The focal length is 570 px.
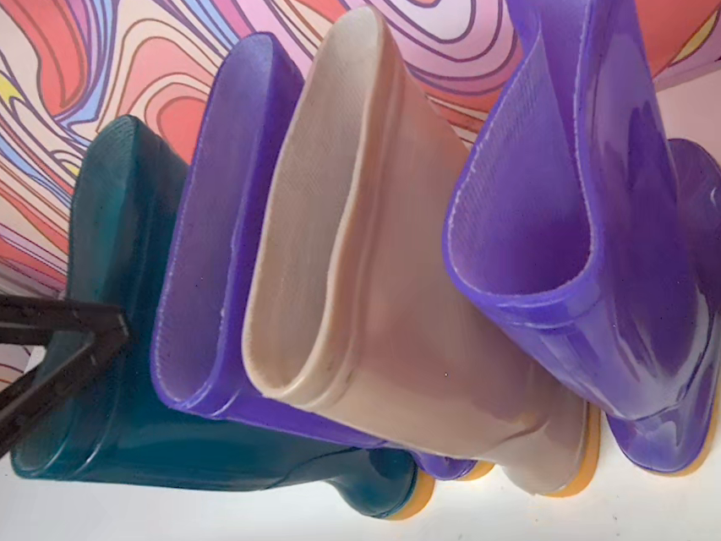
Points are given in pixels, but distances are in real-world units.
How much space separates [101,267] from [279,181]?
0.317 feet

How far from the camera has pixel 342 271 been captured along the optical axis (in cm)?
19.3

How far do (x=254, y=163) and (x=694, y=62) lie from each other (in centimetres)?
45.0

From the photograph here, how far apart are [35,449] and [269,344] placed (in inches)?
4.23

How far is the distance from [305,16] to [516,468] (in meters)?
0.426

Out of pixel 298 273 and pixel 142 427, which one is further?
pixel 142 427

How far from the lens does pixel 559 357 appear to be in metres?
0.163

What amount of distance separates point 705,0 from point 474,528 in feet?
1.486

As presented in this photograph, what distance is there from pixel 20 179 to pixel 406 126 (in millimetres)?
693

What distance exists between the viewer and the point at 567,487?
351 millimetres

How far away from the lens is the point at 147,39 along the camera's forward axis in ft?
2.015

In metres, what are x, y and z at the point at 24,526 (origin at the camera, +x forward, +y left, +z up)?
(0.718, 0.360, -0.270)

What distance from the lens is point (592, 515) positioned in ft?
1.149

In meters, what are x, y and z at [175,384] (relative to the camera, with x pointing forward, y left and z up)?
(0.222, 0.063, -0.039)

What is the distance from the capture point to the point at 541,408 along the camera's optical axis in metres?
0.295

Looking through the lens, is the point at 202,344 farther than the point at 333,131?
No

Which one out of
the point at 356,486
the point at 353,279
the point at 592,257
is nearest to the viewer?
the point at 592,257

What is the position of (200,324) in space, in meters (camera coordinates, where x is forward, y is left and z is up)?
(0.230, 0.056, -0.020)

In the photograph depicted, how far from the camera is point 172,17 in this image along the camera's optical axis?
0.589 meters

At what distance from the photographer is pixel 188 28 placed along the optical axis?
59.6 centimetres

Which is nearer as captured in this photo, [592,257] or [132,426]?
[592,257]

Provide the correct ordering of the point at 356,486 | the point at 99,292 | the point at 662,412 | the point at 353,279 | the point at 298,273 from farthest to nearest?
the point at 356,486, the point at 99,292, the point at 662,412, the point at 298,273, the point at 353,279

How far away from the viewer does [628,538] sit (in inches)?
12.92
